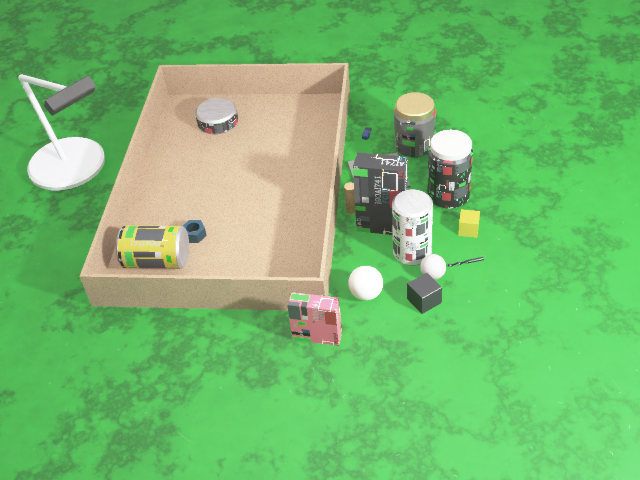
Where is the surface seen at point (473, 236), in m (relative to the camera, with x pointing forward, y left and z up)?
(1.513, -0.268, 0.006)

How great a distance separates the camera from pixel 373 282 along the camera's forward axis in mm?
1394

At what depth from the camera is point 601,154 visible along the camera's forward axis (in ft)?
5.385

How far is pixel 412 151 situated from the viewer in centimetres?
165.7

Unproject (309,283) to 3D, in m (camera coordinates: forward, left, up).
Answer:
(1.375, 0.017, -0.069)

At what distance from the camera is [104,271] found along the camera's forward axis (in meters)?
1.507

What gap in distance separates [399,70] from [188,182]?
0.542 metres

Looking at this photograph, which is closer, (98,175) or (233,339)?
(233,339)

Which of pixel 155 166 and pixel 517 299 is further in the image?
pixel 155 166

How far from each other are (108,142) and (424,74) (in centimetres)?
68.3

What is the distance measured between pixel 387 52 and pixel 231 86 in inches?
14.26

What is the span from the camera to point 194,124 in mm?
1794

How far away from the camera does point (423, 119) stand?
63.34 inches

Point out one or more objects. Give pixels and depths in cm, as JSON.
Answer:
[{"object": "box", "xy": [315, 318], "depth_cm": 133.1}]

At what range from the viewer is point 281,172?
5.472ft

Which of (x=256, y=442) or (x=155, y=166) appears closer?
(x=256, y=442)

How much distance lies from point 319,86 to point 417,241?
1.757ft

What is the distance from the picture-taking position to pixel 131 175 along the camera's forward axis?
164.2 centimetres
